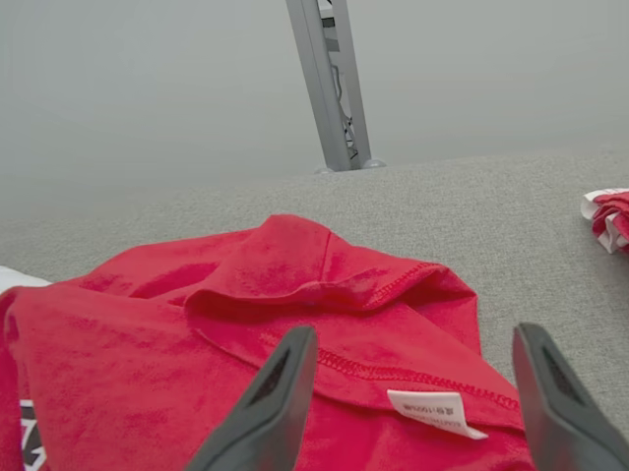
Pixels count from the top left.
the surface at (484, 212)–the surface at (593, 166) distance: 11.1 centimetres.
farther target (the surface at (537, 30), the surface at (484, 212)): The surface at (537, 30).
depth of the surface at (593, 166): 34.6 centimetres.
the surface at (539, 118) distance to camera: 65.3 centimetres.
